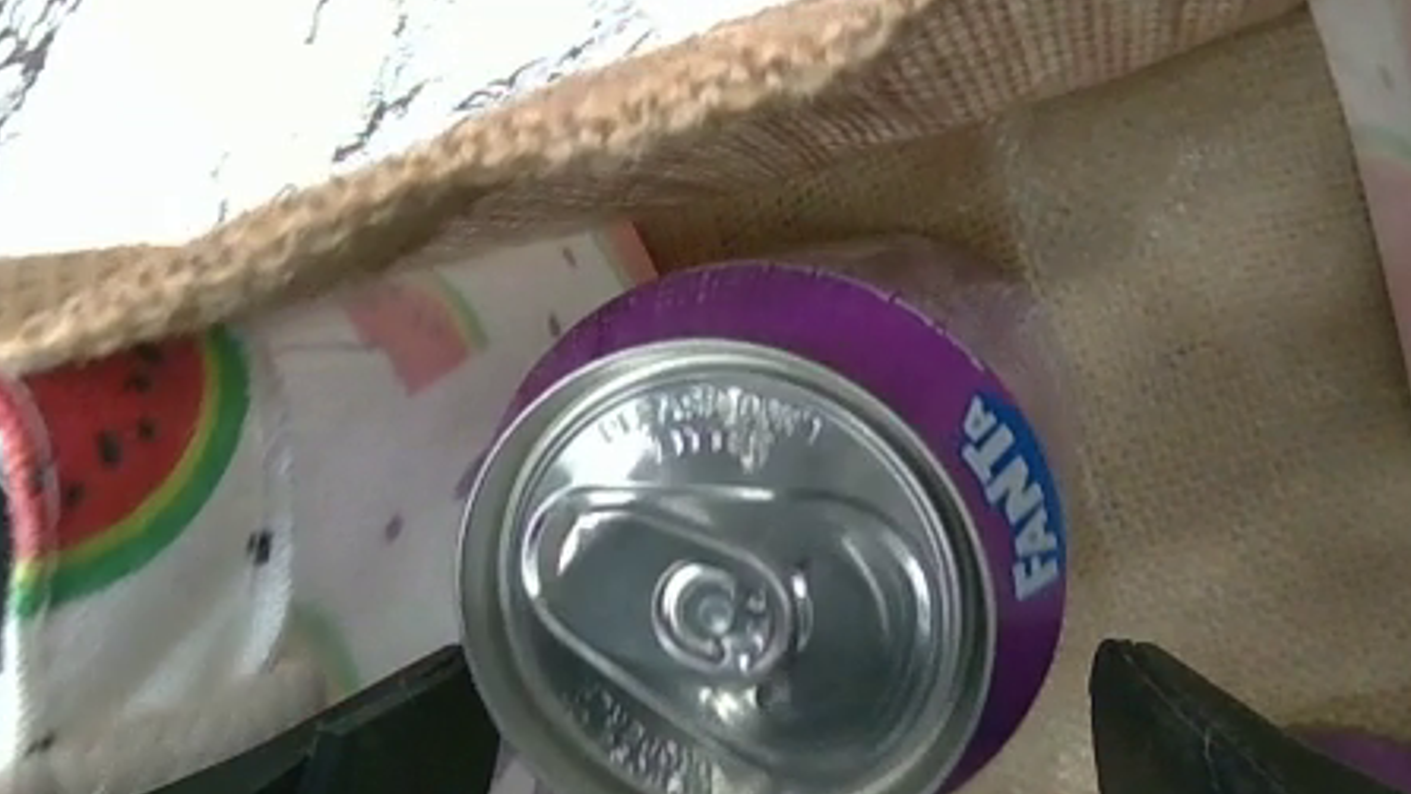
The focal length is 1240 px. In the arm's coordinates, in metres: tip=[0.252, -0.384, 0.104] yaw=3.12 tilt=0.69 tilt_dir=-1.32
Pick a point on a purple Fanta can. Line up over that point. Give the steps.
Purple Fanta can: pixel (764, 555)
Where the gripper would land: (789, 670)
Gap right in the image ≈ 0.005 m (as if seen from straight overhead; perspective puts the point's pixel left of the landing spot)
Gap up in the image ≈ 0.021 m
Image right, in the arm's axes = (cos(yaw), sin(yaw)) = (cos(3.12), sin(3.12)) = (-1.000, 0.022)
Image up, in the arm's axes = (-sin(yaw), cos(yaw)) = (-0.022, -1.000)
Move = gap right × image right + gap up × image up = 0.005 × (-1.000, 0.022) + 0.021 × (-0.022, -1.000) = (-0.005, -0.021) m
Goal = tip + move = (0.252, -0.384) + (-0.005, -0.021) = (0.247, -0.405) m
Distance to move = √((-0.005)² + (-0.021)²) = 0.022 m
Already lined up (within 0.02 m)? 0.022 ≥ 0.02, so no
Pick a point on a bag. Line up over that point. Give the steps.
Bag: pixel (1276, 485)
Where the gripper would land: (789, 670)
Gap right in the image ≈ 0.066 m
Gap up in the image ≈ 0.009 m
Image right, in the arm's axes = (cos(yaw), sin(yaw)) = (cos(3.12), sin(3.12)) = (-1.000, 0.022)
Image up, in the arm's axes = (-sin(yaw), cos(yaw)) = (-0.022, -1.000)
Move = gap right × image right + gap up × image up = 0.066 × (-1.000, 0.022) + 0.009 × (-0.022, -1.000) = (-0.066, -0.008) m
Goal = tip + move = (0.252, -0.384) + (-0.066, -0.008) = (0.186, -0.392) m
Distance to move = √((-0.066)² + (-0.008)²) = 0.066 m
Already lined up (within 0.02 m)? 0.066 ≥ 0.02, so no
